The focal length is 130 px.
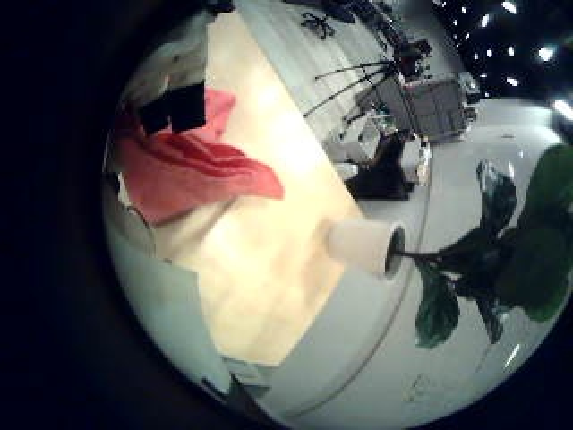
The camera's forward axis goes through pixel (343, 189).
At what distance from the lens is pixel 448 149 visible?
1398 millimetres

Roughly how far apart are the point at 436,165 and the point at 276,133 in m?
1.571

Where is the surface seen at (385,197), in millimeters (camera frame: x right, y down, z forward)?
(433, 90, 1354)

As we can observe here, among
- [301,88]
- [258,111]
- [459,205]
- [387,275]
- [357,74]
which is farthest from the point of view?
[357,74]

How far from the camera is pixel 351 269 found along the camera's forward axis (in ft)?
2.951

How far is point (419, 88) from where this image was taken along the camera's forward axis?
4.256ft

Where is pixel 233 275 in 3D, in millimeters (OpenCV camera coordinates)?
(-261, 202, 222)

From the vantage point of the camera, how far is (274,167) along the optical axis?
32.2 centimetres

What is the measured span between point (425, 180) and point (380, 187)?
43.0 centimetres

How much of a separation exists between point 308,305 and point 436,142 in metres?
2.164

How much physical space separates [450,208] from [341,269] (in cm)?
93.7

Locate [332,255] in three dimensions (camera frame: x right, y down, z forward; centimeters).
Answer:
(-4.0, 22.2, 42.4)

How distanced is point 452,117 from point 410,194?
3.953 ft

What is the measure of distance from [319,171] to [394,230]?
0.312 meters

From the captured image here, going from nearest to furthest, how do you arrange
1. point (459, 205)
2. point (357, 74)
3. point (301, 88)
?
point (459, 205) < point (301, 88) < point (357, 74)

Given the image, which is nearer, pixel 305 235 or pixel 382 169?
pixel 305 235

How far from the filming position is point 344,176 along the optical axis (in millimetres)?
1185

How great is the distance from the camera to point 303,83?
120.0cm

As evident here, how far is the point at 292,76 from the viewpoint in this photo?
1.098 metres

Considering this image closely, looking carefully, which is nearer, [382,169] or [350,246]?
[350,246]

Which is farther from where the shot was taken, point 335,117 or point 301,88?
point 335,117

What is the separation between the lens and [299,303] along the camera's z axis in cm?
33.7

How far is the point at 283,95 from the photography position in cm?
33.1
